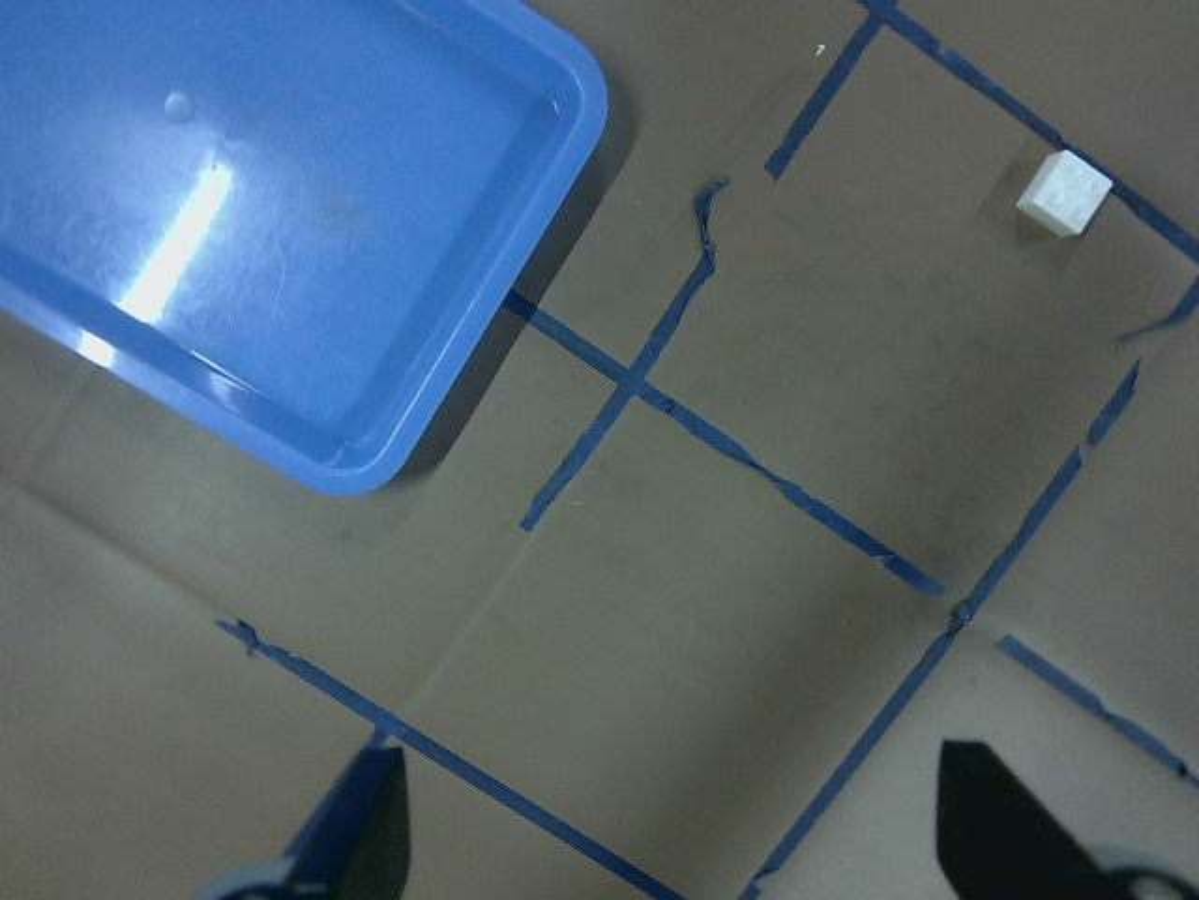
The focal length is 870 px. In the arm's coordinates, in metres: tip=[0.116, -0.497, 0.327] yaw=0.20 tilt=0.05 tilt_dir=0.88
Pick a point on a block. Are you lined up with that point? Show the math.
Block: pixel (1068, 188)
Where the gripper would land: (606, 516)
Gap right in the image ≈ 0.247 m
Gap up in the image ≈ 0.174 m
Image right, in the arm's axes = (cos(yaw), sin(yaw)) = (cos(0.20), sin(0.20)) = (0.980, 0.199)
Image up, in the arm's axes = (-sin(yaw), cos(yaw)) = (-0.199, 0.980)
Move = gap right × image right + gap up × image up = 0.247 × (0.980, 0.199) + 0.174 × (-0.199, 0.980) = (0.207, 0.220) m
Goal = tip + move = (0.116, -0.497) + (0.207, 0.220) = (0.323, -0.277) m
Distance to move = √(0.207² + 0.220²) = 0.302 m
Lined up (within 0.02 m)? 0.302 ≥ 0.02, so no
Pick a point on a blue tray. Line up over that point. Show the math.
Blue tray: pixel (276, 207)
Where the gripper would land: (606, 516)
Gap right in the image ≈ -0.174 m
Gap up in the image ≈ 0.171 m
Image right, in the arm's axes = (cos(yaw), sin(yaw)) = (cos(0.20), sin(0.20)) = (0.980, 0.199)
Image up, in the arm's axes = (-sin(yaw), cos(yaw)) = (-0.199, 0.980)
Move = gap right × image right + gap up × image up = -0.174 × (0.980, 0.199) + 0.171 × (-0.199, 0.980) = (-0.205, 0.133) m
Goal = tip + move = (0.116, -0.497) + (-0.205, 0.133) = (-0.089, -0.364) m
Distance to move = √((-0.205)² + 0.133²) = 0.244 m
Lined up before the move (within 0.02 m)? 0.244 ≥ 0.02, so no
